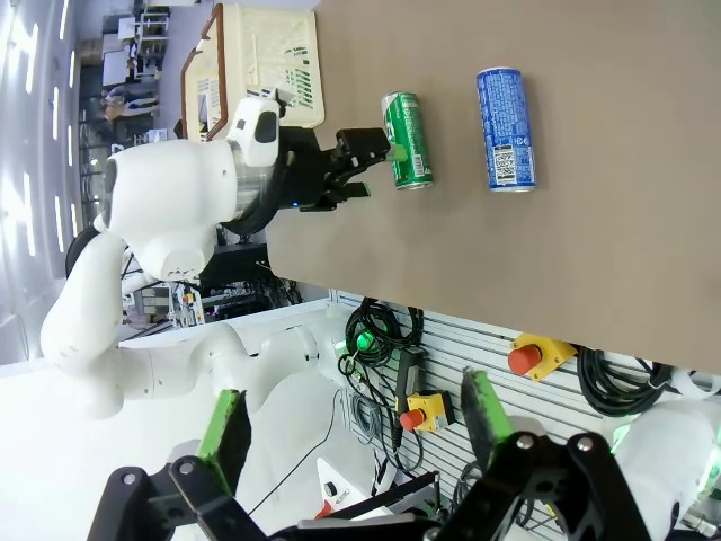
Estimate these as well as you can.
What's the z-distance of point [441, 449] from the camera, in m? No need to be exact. 0.86 meters
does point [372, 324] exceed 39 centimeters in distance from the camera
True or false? True
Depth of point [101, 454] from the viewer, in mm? 1411 millimeters
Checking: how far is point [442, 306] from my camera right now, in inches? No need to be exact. 23 inches
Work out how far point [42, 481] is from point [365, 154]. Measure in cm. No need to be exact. 193 centimeters
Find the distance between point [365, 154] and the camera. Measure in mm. 444 millimeters
